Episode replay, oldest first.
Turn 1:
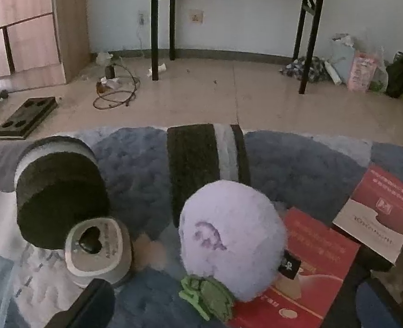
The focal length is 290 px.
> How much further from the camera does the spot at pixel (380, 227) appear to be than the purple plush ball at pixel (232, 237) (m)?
around 0.046 metres
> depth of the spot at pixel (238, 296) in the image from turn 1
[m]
around 0.145 metres
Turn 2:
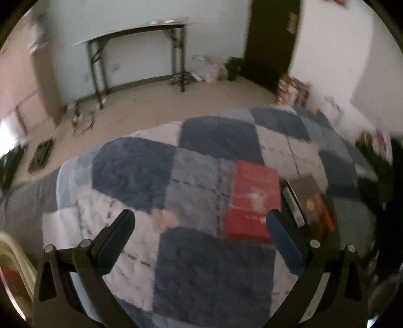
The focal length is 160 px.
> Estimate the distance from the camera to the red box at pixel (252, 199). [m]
around 0.157 metres
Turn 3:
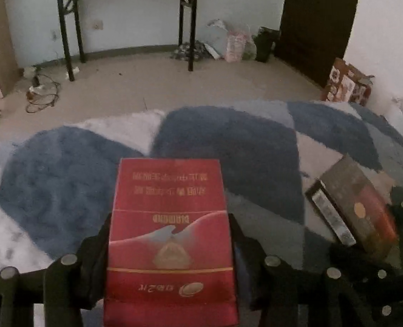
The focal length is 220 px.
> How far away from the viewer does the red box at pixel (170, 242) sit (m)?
around 0.093 metres
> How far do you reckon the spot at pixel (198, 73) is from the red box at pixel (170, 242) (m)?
around 1.625 metres
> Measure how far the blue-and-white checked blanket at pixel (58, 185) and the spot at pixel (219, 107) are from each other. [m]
around 0.180 metres
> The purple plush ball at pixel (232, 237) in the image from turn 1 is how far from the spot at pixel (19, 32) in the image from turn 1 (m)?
around 1.885 metres
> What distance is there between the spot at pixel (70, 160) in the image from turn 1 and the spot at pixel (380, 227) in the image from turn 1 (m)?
around 0.236 metres
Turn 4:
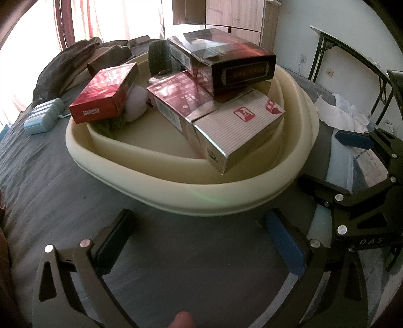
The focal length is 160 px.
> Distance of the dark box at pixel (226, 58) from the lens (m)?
around 0.076 metres
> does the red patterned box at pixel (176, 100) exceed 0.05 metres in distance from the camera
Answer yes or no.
yes
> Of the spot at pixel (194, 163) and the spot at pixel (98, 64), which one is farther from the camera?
the spot at pixel (98, 64)
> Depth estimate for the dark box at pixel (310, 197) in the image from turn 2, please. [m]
around 0.159 metres
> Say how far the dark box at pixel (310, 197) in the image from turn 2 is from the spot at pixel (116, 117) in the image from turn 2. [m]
around 1.430 metres
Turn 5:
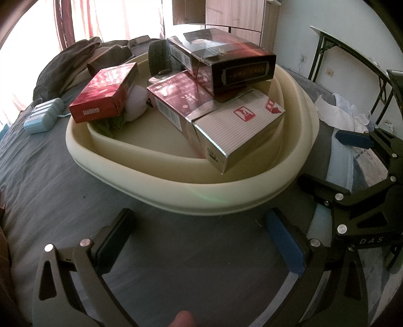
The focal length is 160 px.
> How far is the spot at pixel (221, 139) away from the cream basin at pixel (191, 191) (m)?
around 0.029 metres
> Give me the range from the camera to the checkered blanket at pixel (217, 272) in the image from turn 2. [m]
around 0.130 metres
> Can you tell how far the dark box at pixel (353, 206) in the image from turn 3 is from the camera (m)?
around 0.143 metres
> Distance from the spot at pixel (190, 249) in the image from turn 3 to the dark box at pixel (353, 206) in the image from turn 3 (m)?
around 0.139 metres
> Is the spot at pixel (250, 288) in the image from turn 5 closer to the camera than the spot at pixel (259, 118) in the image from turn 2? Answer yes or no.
yes
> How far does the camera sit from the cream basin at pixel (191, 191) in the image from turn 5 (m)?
around 0.074 metres
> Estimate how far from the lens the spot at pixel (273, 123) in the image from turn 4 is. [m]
around 0.084 metres
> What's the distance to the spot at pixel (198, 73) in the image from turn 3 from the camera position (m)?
around 1.553 metres
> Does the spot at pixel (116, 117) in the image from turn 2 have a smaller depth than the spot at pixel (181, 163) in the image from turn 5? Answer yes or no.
no
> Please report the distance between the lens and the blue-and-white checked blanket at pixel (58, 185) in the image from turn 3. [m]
around 0.139 metres
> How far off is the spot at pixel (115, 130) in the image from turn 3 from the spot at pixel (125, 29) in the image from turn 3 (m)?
around 1.827 metres
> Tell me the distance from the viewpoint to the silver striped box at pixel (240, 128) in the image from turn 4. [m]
around 0.079 metres
